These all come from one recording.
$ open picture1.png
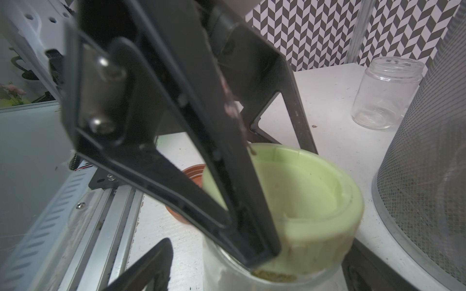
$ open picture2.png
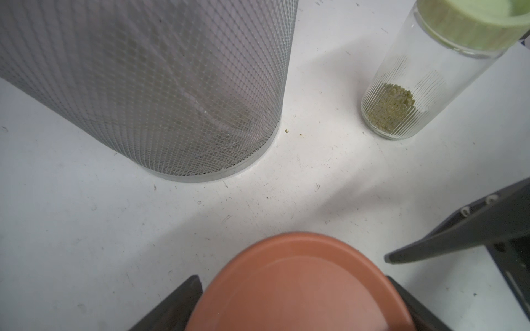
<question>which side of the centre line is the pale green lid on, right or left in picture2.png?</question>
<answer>right</answer>
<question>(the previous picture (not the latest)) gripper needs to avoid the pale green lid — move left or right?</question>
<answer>left</answer>
